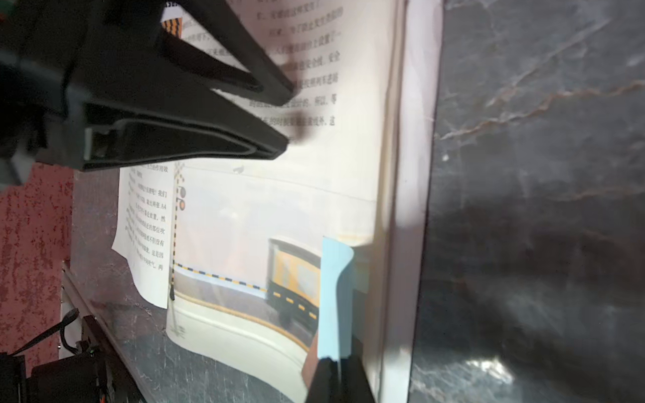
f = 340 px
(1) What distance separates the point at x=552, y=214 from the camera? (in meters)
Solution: 0.098 m
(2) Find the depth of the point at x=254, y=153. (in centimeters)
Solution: 15.0 cm
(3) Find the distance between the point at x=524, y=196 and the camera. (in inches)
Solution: 4.0 in
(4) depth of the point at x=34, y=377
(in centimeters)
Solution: 36.1 cm
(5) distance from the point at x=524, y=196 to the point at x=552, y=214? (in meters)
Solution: 0.009 m
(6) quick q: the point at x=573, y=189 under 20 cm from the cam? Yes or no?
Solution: Yes
